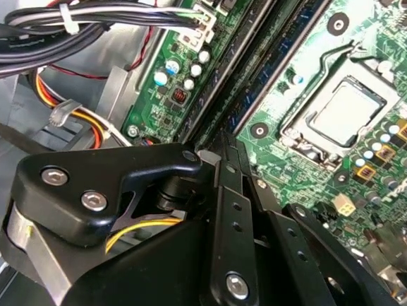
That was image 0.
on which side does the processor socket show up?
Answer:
Right
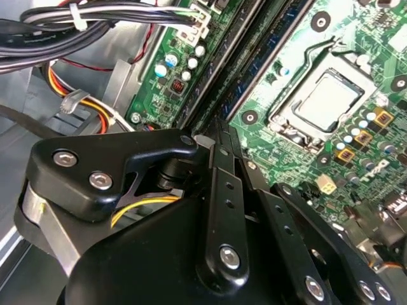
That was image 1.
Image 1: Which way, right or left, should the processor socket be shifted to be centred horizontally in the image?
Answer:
Left
